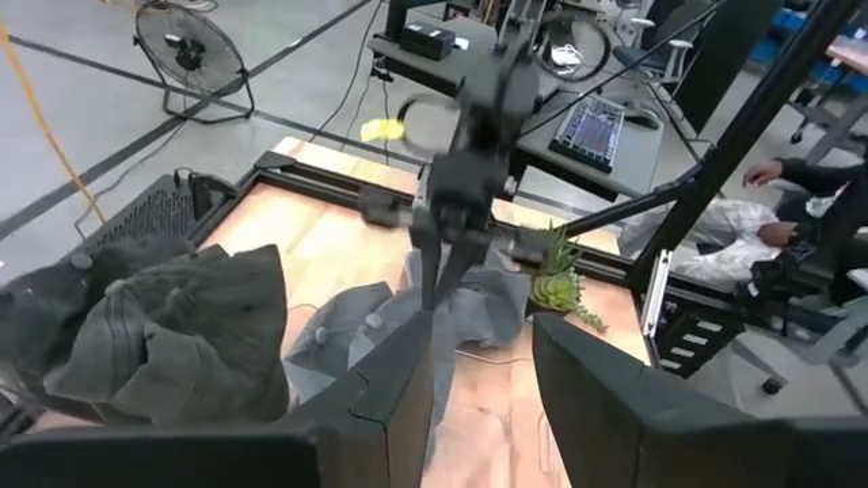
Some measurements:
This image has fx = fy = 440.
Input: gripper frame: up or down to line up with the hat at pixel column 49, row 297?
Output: Down.
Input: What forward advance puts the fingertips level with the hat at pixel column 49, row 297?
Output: 23.6cm.
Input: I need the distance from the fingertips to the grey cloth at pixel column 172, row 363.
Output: 32.8cm.
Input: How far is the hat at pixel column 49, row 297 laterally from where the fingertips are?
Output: Left: 34.1cm.
